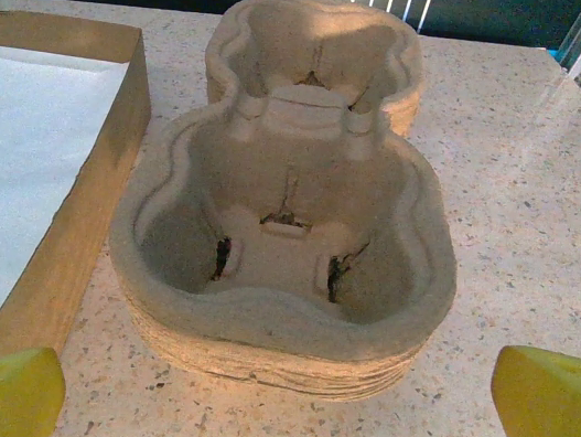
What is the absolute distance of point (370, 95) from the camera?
8.82 inches

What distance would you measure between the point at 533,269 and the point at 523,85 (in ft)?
0.699

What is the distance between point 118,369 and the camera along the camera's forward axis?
0.169 meters

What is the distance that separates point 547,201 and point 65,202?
10.64 inches

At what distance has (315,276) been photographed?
171 millimetres

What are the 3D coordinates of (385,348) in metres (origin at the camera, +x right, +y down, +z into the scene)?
(0.024, 0.033, 0.111)

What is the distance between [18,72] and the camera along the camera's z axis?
0.236 m

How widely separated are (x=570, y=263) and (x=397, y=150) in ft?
0.467

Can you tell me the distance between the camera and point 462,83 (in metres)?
0.366

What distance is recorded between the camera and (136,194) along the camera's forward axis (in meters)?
0.135

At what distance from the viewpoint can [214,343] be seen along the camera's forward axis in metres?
0.113

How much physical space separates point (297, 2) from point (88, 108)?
0.427 ft

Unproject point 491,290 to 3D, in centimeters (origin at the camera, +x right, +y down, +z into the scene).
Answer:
(10.0, 3.6, 22.1)

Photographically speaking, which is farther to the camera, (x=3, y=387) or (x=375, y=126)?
(x=375, y=126)

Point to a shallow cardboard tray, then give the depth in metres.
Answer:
[94,208], 0.184 metres

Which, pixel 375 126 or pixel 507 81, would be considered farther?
pixel 507 81

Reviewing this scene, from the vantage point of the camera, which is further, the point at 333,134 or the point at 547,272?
the point at 547,272

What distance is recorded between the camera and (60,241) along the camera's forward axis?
152mm
